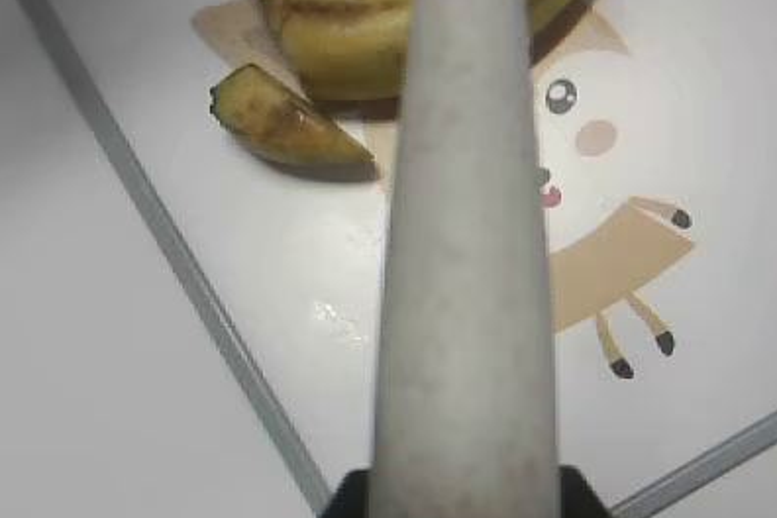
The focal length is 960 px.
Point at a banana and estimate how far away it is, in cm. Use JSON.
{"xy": [271, 118], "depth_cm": 28.9}
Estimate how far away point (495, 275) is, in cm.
9.4
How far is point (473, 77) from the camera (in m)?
0.10
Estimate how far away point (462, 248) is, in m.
0.10
